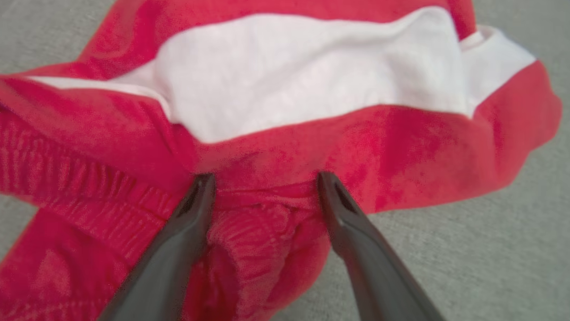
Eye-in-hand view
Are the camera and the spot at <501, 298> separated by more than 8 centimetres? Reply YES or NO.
YES
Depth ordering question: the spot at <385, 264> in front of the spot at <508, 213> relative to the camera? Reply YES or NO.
YES
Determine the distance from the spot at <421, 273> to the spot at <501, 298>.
4.6 centimetres
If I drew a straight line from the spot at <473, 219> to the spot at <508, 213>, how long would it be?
2.5 centimetres
